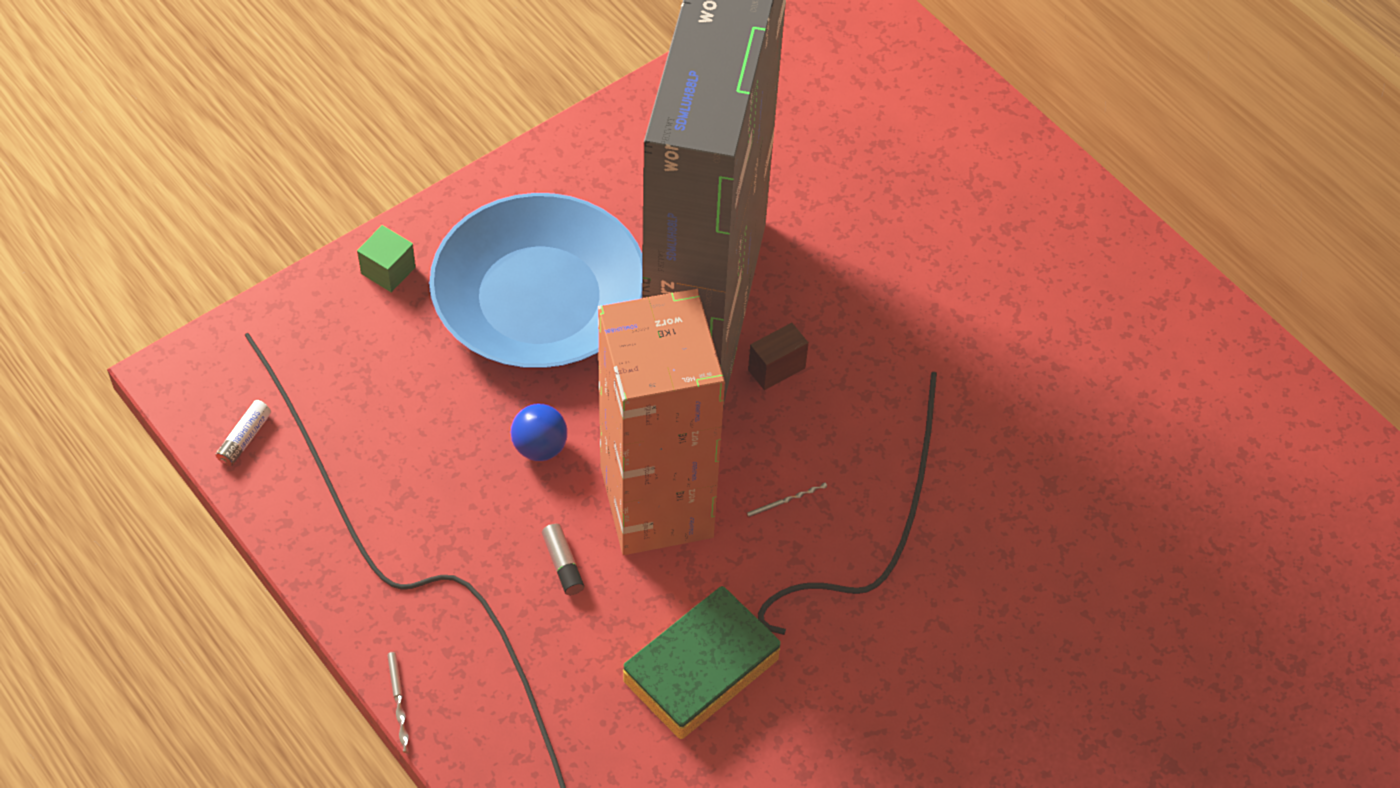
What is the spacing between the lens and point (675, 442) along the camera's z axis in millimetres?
1375

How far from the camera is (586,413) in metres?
1.55

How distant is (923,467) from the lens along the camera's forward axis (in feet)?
5.00

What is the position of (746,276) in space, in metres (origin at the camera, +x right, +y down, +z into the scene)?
(0.033, -0.084, 1.544)

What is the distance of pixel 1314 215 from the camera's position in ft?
4.95

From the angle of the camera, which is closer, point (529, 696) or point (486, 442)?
point (529, 696)

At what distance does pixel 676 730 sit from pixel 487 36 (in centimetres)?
144.1

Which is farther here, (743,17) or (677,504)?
(677,504)

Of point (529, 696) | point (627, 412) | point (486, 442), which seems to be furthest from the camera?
point (486, 442)

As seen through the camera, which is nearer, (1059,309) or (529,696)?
(529,696)

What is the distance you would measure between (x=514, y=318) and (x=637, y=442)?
0.838 feet

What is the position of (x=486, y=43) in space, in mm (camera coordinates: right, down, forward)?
(-262, -431, 2652)

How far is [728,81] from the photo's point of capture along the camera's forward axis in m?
1.31

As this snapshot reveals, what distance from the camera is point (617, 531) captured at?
1.49 meters

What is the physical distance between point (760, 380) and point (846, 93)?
0.29 metres

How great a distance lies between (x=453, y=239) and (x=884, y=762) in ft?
1.66

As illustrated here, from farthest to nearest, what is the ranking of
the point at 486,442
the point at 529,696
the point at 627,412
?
the point at 486,442 > the point at 529,696 > the point at 627,412

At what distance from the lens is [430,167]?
254.2 cm

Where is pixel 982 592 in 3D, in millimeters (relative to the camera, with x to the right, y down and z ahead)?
(193, 136, 1475)

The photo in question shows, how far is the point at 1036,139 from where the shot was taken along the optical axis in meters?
1.70

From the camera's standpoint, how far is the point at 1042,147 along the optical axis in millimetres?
1695

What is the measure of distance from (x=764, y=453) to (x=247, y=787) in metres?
0.83

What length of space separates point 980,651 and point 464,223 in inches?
19.54
